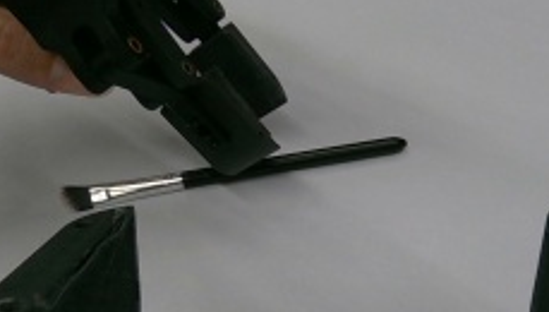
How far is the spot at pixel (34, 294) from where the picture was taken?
2.6 in.

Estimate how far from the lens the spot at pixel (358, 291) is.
7.4 in.

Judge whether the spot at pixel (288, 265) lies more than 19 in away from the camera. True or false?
False.

